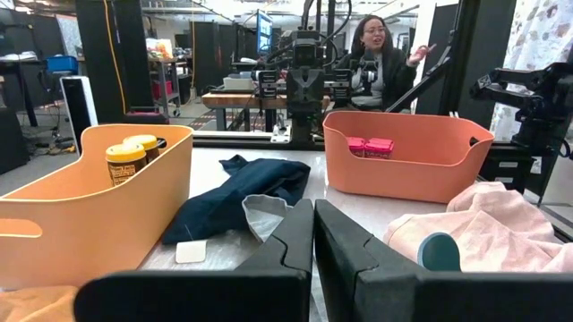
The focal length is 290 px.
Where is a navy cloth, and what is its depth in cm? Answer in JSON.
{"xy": [209, 215], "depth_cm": 41.6}
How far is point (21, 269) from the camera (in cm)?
27.6
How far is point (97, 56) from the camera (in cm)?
357.7
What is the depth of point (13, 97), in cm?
369.1
